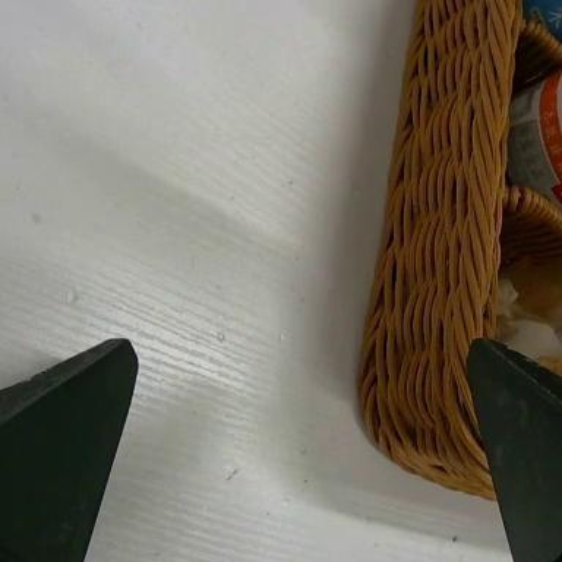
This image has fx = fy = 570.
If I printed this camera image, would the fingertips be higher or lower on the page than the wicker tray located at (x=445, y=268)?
lower
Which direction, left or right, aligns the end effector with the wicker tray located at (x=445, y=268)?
right
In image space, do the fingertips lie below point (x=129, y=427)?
no
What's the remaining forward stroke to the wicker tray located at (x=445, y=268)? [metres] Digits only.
0.051
